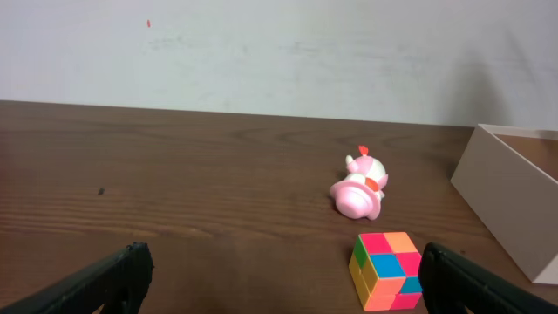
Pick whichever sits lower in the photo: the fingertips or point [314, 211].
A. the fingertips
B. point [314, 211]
A
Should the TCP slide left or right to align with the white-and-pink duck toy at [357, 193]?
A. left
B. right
B
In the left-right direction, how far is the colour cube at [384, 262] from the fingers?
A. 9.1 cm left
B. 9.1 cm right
B
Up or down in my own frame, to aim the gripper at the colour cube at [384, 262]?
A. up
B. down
B
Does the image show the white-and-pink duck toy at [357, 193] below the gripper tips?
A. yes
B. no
B
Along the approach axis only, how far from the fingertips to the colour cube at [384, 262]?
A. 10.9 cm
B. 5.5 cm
A
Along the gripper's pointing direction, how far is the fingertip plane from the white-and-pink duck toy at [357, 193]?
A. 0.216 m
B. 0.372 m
A
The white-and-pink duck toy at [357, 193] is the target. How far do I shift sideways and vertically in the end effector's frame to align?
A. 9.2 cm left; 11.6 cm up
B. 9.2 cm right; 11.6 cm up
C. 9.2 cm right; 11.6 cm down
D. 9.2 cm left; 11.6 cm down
C
